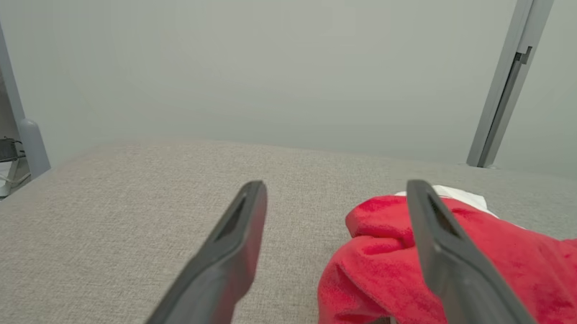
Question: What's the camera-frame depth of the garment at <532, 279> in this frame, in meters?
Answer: In camera coordinates, the garment at <532, 279> has a depth of 0.176 meters.

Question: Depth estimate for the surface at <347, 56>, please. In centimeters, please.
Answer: The camera is separated from the surface at <347, 56> by 64.8 centimeters.

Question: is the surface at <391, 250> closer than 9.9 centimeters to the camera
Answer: No.

